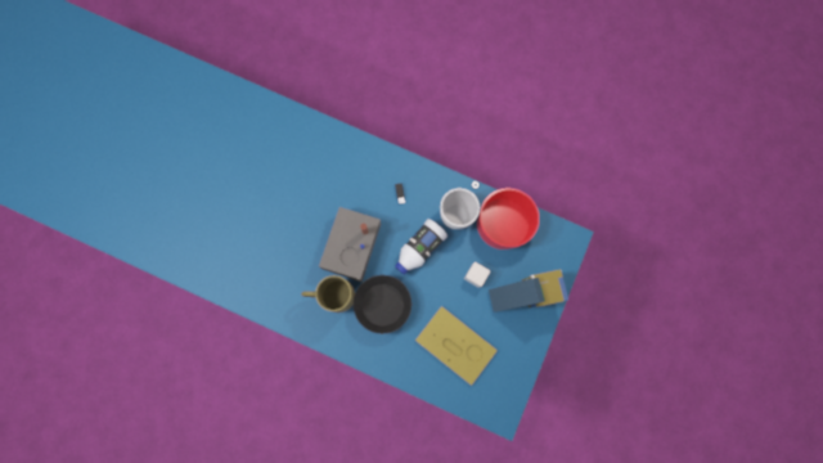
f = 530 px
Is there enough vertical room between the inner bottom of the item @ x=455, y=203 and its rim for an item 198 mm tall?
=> no
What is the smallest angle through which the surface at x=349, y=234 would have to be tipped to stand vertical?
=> approximately 90 degrees
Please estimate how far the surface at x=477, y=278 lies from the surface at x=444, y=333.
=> approximately 143 mm
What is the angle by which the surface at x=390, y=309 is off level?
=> approximately 0 degrees
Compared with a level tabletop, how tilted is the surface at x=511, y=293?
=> approximately 54 degrees
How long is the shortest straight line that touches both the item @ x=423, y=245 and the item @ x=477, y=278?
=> approximately 84 mm
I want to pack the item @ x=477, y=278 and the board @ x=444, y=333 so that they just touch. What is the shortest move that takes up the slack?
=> approximately 81 mm
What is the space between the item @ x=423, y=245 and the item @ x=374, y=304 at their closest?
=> approximately 17 mm
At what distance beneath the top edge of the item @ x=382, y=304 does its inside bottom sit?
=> approximately 33 mm
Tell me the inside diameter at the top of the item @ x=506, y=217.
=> approximately 124 mm
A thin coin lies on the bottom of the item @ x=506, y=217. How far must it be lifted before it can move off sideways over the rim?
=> approximately 66 mm
